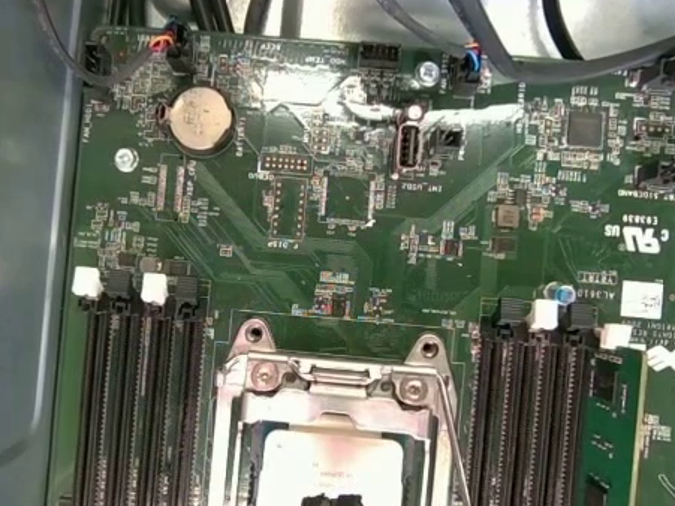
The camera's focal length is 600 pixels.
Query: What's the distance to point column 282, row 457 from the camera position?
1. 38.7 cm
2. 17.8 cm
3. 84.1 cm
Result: 2.
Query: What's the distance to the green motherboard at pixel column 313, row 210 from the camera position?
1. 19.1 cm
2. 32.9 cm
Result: 1.
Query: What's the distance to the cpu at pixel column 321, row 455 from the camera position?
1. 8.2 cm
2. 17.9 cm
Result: 2.
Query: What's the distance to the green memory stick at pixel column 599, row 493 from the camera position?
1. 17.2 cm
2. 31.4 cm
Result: 1.
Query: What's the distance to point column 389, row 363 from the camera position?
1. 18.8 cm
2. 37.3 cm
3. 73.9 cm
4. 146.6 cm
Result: 1.
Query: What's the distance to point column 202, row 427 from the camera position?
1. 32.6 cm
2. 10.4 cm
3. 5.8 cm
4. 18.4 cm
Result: 4.
